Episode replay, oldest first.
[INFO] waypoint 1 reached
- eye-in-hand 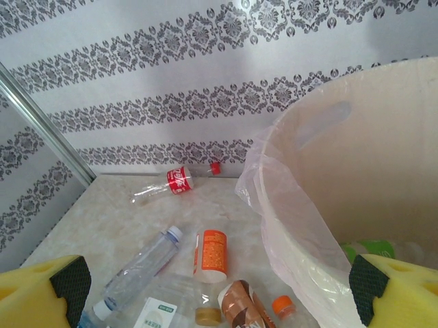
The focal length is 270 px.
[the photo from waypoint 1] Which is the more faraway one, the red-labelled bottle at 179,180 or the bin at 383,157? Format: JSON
{"value": "red-labelled bottle"}
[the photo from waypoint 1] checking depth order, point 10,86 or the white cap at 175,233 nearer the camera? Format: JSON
{"value": "white cap at 175,233"}
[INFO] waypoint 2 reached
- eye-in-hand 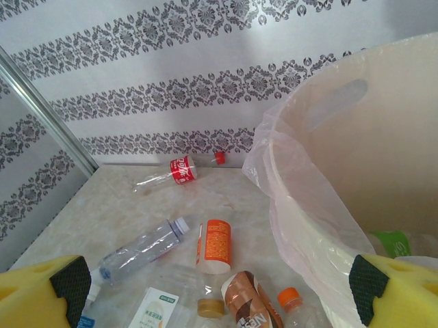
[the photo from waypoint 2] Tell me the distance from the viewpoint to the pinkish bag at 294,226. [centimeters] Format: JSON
{"value_cm": 16.4}
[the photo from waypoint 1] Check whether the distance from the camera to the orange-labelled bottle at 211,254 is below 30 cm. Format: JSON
{"value": false}
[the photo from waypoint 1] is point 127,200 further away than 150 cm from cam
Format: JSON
{"value": false}
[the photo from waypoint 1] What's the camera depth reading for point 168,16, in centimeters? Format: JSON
{"value_cm": 45.9}
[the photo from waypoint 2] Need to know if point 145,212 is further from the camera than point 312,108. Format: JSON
{"value": true}
